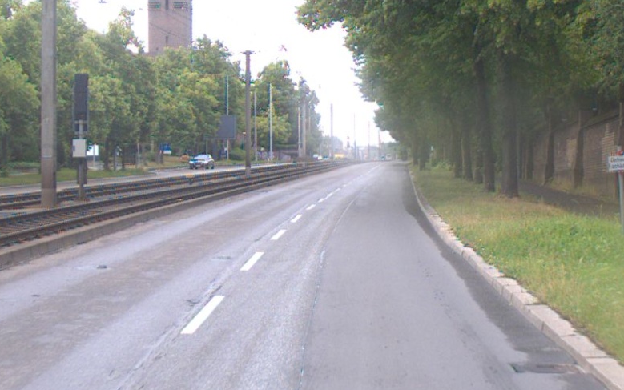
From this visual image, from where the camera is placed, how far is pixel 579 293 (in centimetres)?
1196

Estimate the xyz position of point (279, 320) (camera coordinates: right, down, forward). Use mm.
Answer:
(-292, 1116, 12117)

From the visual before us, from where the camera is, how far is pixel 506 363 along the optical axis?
964cm

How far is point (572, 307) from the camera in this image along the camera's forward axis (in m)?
11.6

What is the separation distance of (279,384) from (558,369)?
6.68 feet

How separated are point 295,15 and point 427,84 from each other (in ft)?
58.3

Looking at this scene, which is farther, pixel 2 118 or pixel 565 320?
pixel 2 118

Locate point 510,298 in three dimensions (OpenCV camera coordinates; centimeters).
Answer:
(214, 106, 1386)

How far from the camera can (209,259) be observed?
18805 millimetres

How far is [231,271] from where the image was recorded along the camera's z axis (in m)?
17.0

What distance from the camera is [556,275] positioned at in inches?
519

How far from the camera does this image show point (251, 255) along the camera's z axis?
19643 millimetres

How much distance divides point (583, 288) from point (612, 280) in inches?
13.8

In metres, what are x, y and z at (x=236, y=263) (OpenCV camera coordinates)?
(-1.05, 0.91, 18.15)

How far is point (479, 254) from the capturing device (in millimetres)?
18503

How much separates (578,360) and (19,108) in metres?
59.0

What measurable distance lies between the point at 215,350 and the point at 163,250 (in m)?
10.0

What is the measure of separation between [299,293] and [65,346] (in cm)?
439

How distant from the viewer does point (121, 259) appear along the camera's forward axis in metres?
18.4
